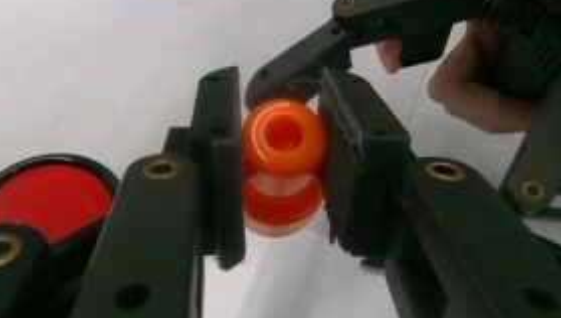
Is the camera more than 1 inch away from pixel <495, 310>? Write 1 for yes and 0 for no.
1
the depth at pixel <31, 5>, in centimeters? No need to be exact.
The depth is 28 centimeters.
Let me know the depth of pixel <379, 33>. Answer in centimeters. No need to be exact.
About 15 centimeters.
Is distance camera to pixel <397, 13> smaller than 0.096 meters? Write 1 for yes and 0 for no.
0
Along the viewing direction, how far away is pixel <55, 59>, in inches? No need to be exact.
10 inches, roughly.
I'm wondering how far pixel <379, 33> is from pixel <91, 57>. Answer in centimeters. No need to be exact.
I'd say 19 centimeters.
